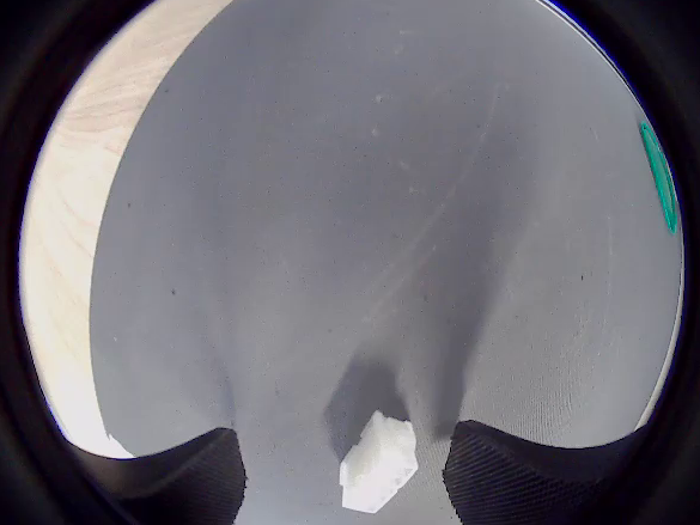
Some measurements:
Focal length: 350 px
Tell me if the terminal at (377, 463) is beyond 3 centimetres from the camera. yes
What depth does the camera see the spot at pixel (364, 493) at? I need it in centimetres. About 6.3 centimetres.
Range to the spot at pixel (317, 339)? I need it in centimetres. Estimated at 8.4 centimetres.
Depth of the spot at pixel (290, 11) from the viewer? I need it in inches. It's 3.2 inches away.
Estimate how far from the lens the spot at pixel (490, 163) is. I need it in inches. It's roughly 3.3 inches from the lens.
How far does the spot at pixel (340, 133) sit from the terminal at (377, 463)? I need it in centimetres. I get 8.3 centimetres.
